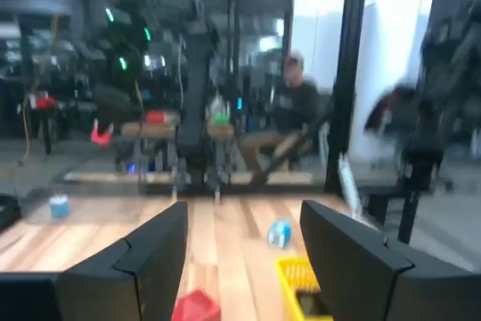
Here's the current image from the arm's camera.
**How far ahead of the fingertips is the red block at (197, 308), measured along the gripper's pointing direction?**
161 millimeters.

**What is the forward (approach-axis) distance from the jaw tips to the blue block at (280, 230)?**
346 millimeters.

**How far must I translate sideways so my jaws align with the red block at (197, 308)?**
39 millimeters left.

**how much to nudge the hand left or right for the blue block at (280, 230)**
92 millimeters right.

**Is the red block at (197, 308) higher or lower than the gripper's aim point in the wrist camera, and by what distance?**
217 millimeters down.

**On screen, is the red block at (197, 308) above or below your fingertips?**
Below.

